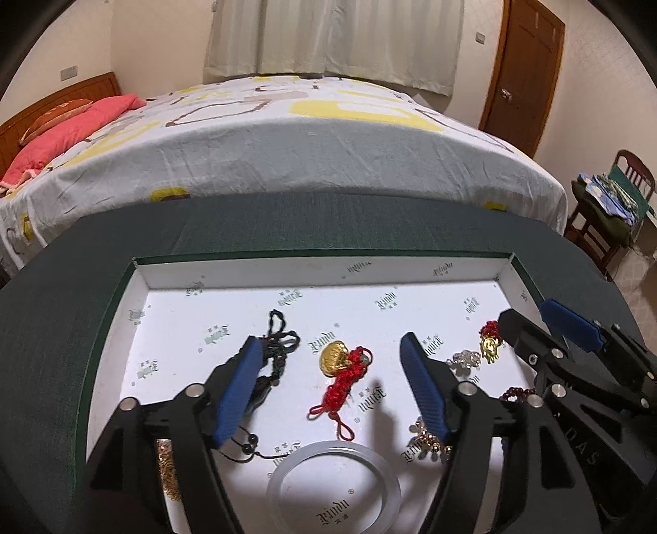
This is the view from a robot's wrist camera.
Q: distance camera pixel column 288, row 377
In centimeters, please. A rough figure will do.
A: Approx. 14 centimeters
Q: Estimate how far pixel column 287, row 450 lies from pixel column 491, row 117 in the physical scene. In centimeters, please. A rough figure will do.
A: Approx. 227 centimeters
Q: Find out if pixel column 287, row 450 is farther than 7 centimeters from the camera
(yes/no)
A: Yes
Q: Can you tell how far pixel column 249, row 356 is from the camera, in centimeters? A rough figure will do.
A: Approx. 10 centimeters
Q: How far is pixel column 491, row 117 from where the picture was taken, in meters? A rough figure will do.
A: Approx. 1.39 meters
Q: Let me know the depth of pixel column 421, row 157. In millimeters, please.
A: Approx. 332 millimeters
